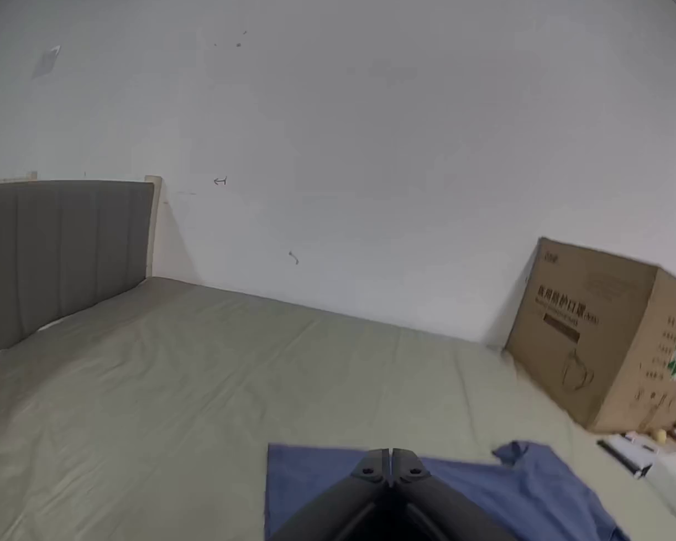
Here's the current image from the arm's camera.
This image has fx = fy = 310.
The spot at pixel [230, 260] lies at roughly 45.6 inches from the camera.
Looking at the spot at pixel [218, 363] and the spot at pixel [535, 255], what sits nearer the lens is the spot at pixel [218, 363].
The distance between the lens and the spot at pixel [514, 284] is 44.4 inches.
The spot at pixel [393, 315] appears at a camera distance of 46.0 inches.
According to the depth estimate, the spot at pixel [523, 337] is 41.9 inches from the camera.
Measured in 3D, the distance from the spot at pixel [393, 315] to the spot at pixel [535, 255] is 25.1 inches.
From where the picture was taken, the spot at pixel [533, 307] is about 41.3 inches away.
